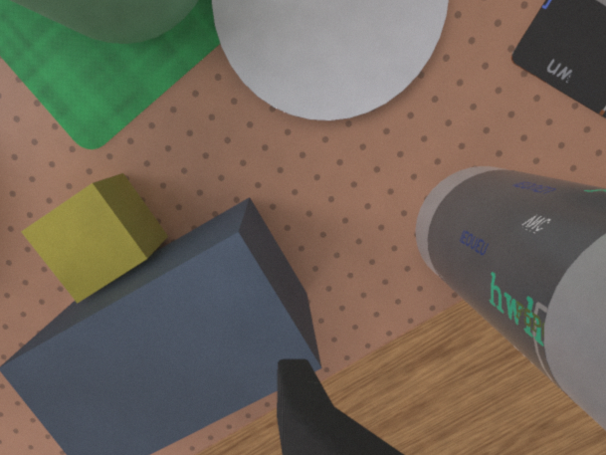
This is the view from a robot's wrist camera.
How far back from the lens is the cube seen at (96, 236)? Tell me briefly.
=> The cube seen at (96, 236) sits about 14.8 centimeters away.
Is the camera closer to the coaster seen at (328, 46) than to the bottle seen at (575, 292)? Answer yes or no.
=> no
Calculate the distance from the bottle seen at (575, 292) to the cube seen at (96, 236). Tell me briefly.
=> Close to 13.9 centimeters.
